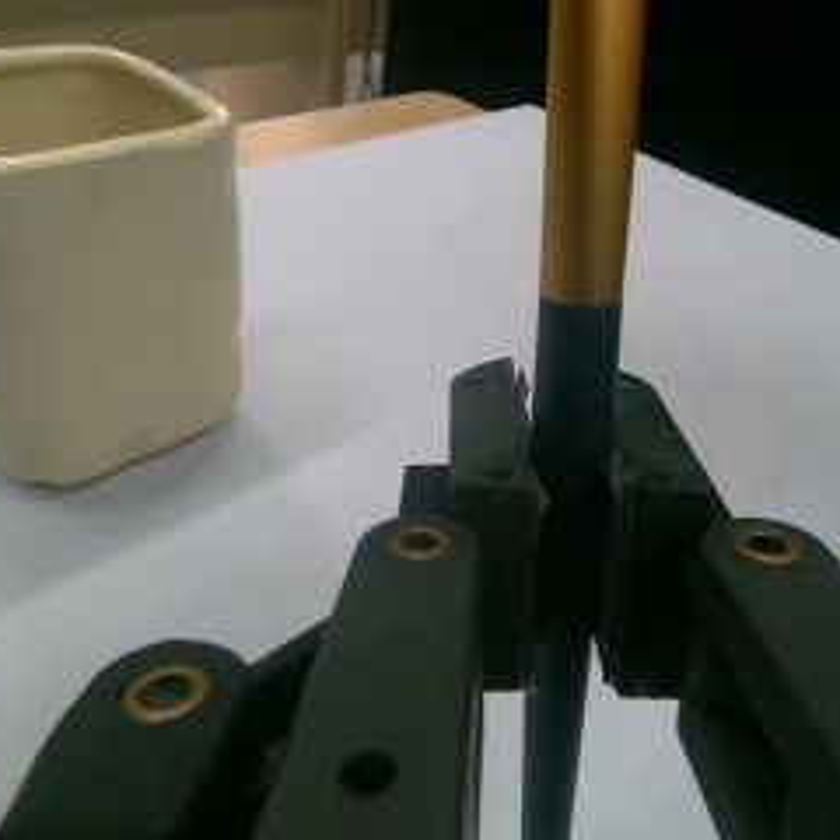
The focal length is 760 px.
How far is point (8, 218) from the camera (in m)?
0.175
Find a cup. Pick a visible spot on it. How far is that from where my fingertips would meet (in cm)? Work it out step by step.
Where the fingertips would meet: at (536, 433), depth ≈ 11.2 cm
Cup: at (110, 369), depth ≈ 21.6 cm
Forward = object depth − fingertip depth = 21.6 − 11.2 = 10.4 cm
Right of the fingertips ≈ -11.2 cm
Down from the fingertips ≈ -1.7 cm
Total distance = √(forward² + right² + down²) = √(10.4² + (-11.2)² + (-1.7)²) = 15.4 cm
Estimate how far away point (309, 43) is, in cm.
175.0
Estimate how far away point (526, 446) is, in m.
0.088
